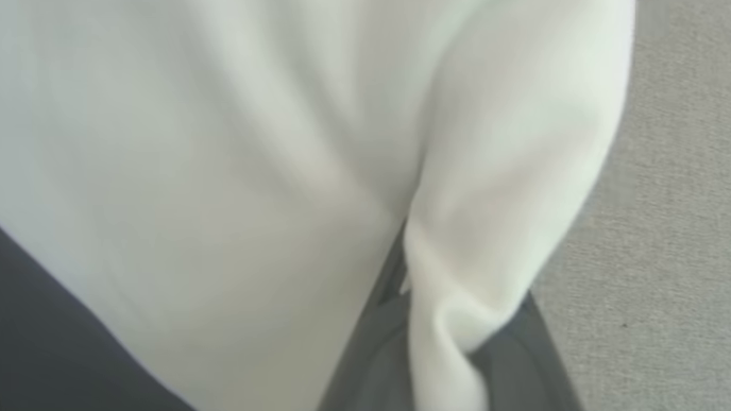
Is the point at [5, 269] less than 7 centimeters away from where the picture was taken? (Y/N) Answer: N.
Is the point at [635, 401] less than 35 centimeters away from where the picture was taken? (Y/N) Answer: Y.
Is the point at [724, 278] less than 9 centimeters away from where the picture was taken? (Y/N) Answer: N.
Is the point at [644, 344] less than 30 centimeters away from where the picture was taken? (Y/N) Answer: Y.
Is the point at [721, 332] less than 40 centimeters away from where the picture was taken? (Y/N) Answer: Y.
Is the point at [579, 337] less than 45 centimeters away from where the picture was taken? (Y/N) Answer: Y.
